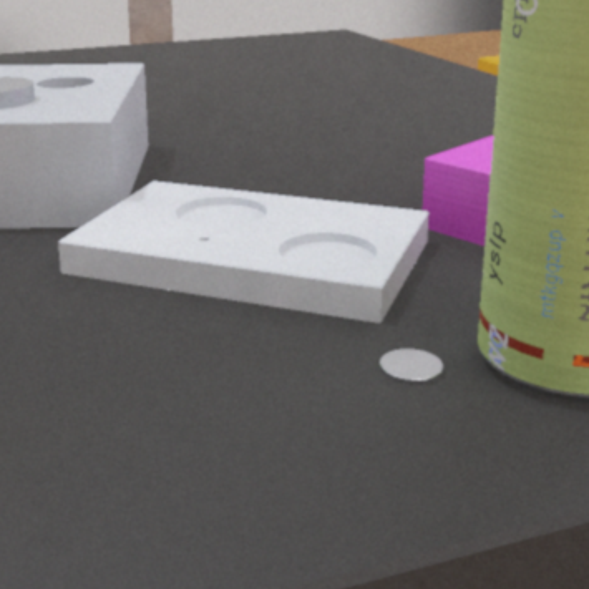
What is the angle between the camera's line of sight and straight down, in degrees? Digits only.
65
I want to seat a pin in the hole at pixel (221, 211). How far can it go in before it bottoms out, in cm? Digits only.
0.4
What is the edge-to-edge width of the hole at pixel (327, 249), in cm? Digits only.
3.5
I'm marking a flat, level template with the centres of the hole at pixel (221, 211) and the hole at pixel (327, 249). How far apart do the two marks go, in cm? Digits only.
5.8
